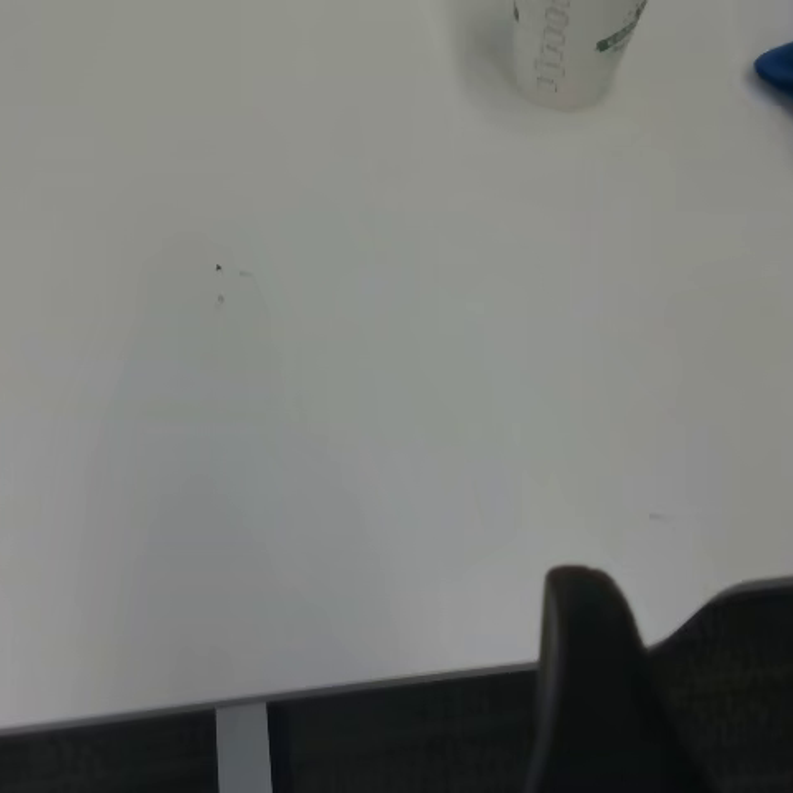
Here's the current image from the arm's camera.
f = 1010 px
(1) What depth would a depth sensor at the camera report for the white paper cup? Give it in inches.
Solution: approx. 23.1 in
